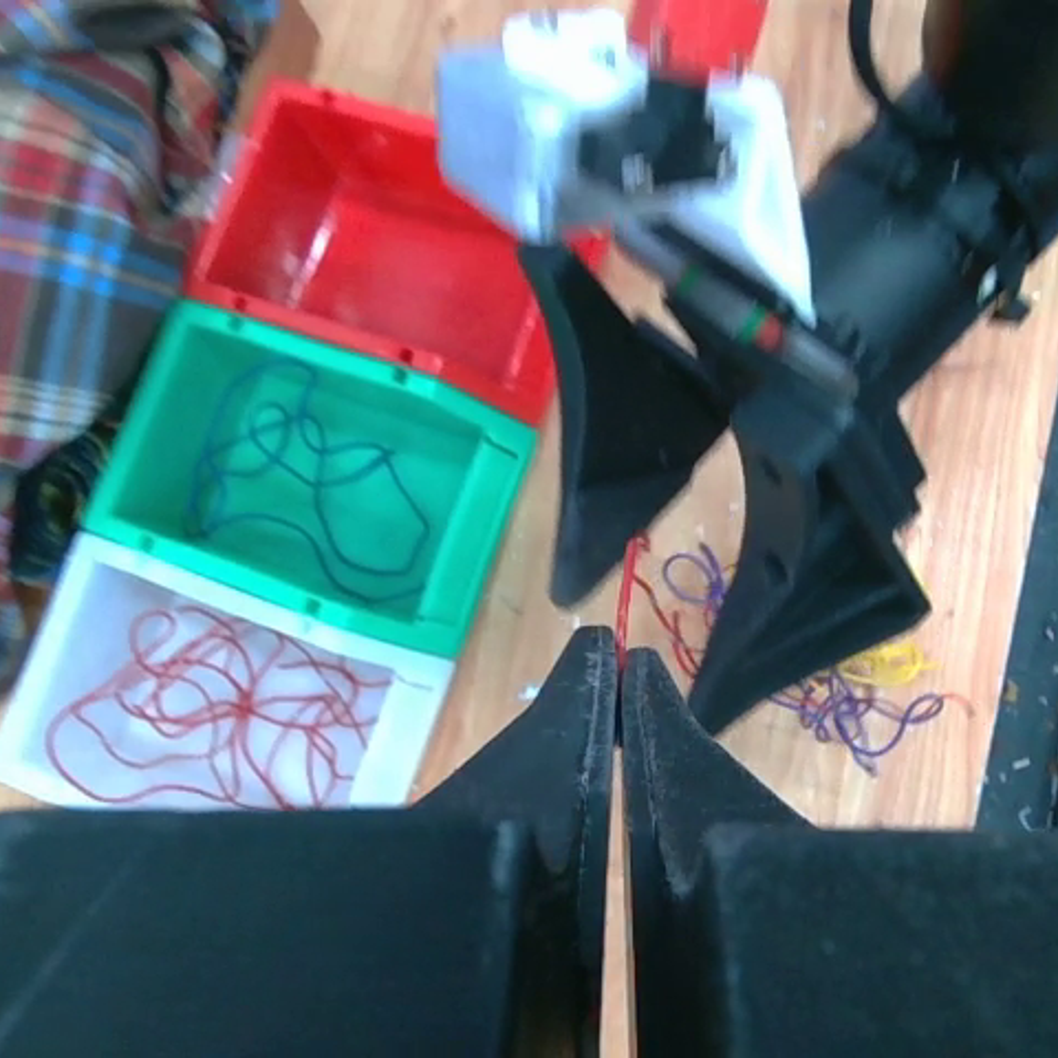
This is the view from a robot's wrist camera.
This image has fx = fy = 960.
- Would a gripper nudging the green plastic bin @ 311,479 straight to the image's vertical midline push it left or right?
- right
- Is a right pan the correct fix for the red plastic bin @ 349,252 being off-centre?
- no
